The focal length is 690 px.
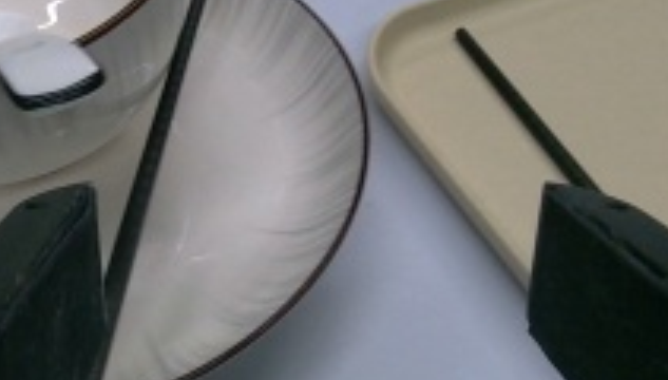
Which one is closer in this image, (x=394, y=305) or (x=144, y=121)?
(x=394, y=305)

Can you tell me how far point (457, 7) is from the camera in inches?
10.53

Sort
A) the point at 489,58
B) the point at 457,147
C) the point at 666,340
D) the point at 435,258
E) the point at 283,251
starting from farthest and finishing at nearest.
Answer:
1. the point at 489,58
2. the point at 457,147
3. the point at 435,258
4. the point at 283,251
5. the point at 666,340

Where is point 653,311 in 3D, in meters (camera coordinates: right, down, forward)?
(0.034, 0.013, 0.079)

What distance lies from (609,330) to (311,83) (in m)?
0.148

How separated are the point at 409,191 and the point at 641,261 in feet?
0.461

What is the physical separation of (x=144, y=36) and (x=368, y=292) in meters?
0.094

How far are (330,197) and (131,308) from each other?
6.2cm

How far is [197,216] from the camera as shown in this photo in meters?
0.201

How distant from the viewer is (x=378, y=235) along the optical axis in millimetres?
211

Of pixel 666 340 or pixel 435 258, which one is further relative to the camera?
pixel 435 258

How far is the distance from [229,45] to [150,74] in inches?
2.63

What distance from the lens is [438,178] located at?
0.227 meters

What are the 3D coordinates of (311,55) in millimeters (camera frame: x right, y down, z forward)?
(-8, -43, 221)

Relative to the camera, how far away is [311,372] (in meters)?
0.182

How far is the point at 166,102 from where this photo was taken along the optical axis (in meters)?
0.188

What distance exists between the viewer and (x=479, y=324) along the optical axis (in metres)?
0.196

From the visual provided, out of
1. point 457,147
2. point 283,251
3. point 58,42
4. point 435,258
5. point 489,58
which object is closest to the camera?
point 58,42

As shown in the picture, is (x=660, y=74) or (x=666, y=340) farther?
(x=660, y=74)

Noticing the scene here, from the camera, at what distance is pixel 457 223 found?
0.217 meters

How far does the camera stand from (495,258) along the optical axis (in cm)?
21.1

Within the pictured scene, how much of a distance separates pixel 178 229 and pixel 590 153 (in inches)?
5.33

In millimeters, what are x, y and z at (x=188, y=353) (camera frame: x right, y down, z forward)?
(-36, 40, 166)
